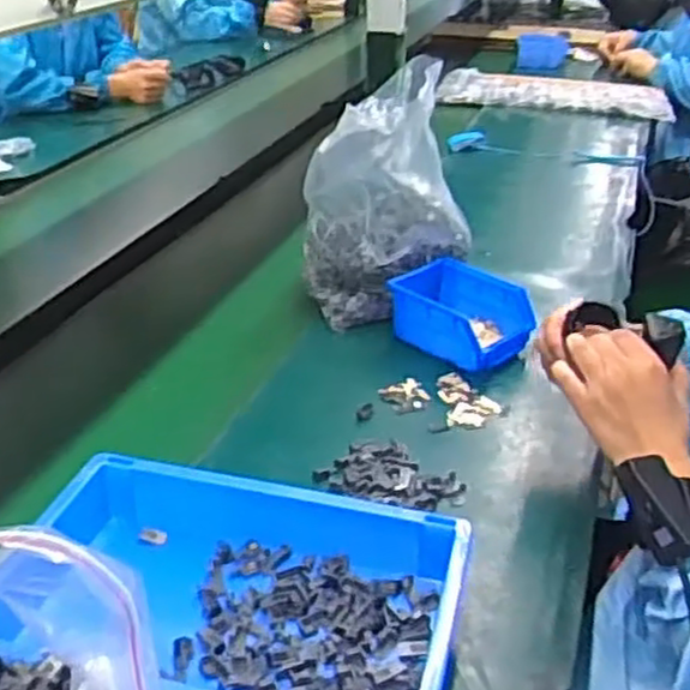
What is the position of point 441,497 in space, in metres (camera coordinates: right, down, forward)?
(0.087, 0.137, 0.814)

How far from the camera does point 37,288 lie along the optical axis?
1.582 meters

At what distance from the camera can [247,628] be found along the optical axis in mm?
641

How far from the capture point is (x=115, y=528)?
0.740 m

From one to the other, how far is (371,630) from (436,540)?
0.272 ft

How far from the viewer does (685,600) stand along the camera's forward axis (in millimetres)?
589

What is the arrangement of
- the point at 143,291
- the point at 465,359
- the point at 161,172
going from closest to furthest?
the point at 465,359, the point at 143,291, the point at 161,172

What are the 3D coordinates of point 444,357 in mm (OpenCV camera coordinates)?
(112, 14, 1017)

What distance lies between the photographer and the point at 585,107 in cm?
202.0

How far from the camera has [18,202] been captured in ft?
5.084

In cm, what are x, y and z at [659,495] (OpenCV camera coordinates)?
(21.1, 10.1, 60.7)

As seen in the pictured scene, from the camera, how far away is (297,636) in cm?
63.8

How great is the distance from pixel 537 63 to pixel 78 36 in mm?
1226

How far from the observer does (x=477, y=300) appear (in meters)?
1.097

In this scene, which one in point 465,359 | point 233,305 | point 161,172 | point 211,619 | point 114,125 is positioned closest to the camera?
point 211,619

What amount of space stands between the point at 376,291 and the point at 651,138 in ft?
4.073

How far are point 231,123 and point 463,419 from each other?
4.518 feet

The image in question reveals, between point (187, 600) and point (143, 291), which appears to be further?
point (143, 291)

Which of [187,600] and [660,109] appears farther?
[660,109]

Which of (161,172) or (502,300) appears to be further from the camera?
(161,172)

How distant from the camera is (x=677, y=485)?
621 millimetres

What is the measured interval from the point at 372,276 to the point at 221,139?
1.031 meters

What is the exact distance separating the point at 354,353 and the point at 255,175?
688mm
